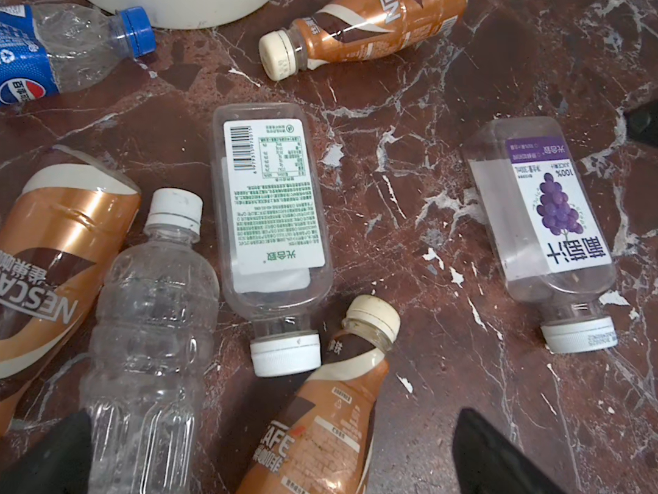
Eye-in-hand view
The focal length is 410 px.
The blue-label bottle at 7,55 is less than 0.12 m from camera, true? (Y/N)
N

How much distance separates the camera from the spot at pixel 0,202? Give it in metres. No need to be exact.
0.23 m

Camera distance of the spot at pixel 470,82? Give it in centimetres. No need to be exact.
38 cm

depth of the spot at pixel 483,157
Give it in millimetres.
334 mm

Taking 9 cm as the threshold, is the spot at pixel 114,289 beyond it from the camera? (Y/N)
Y

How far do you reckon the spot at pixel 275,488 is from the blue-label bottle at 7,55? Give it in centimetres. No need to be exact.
26 cm

